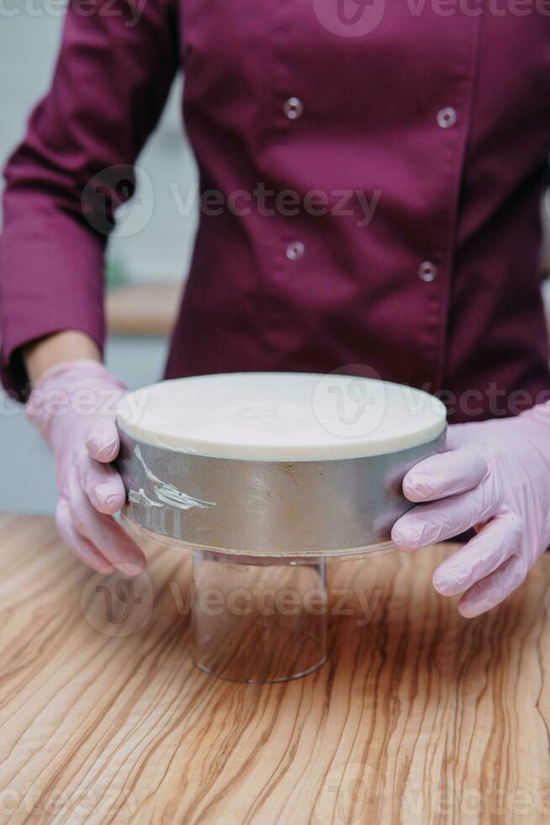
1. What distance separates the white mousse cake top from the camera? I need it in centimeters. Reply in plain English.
Estimated at 82.9 cm.
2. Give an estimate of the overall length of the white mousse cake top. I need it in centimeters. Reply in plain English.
Maybe 20.0 cm.
